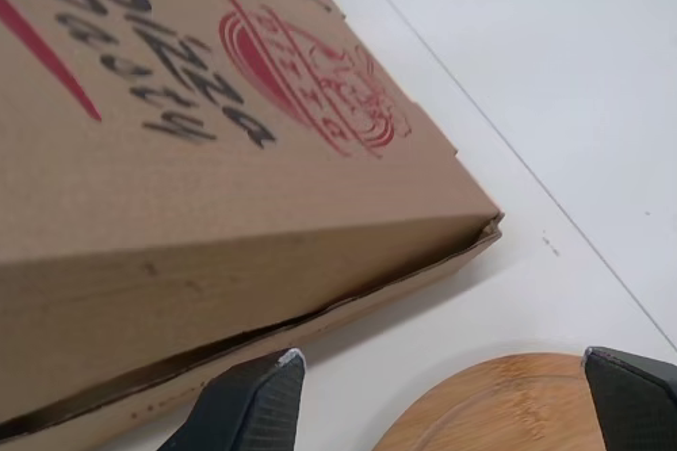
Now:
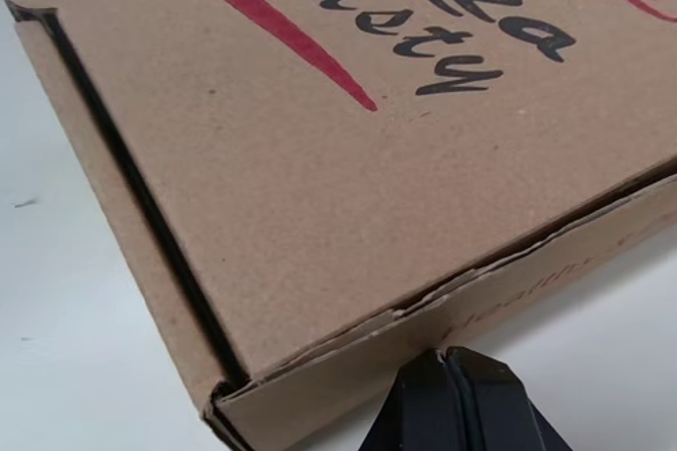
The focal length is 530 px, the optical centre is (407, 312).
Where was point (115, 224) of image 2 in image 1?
out of view
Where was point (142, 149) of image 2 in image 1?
out of view
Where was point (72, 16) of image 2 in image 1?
out of view
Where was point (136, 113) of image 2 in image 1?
out of view
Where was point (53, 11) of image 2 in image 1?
out of view
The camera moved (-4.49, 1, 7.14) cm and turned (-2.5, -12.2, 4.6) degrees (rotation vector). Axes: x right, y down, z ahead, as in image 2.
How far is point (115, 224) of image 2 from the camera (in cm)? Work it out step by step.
Same point in image 1: out of view, so can't triangulate
Estimated depth ~ 8.4 cm
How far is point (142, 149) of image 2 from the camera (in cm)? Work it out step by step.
Same point in image 1: out of view, so can't triangulate
Estimated depth ~ 8.8 cm
